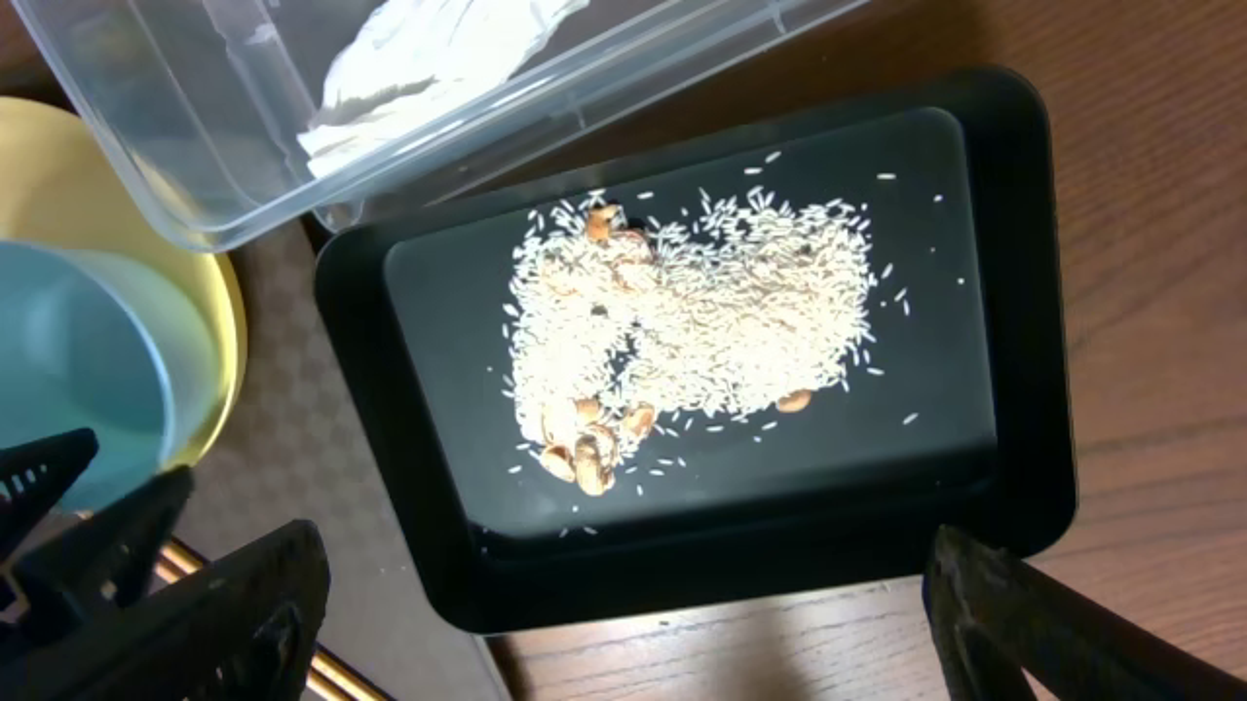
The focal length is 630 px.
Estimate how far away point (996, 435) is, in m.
0.274
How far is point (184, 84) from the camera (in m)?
0.214
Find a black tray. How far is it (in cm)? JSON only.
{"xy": [807, 509], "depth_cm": 29.4}
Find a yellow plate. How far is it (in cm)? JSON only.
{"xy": [67, 207], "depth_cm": 28.8}
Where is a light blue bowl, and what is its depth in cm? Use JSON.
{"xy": [106, 339], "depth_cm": 30.4}
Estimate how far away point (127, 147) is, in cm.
17.8
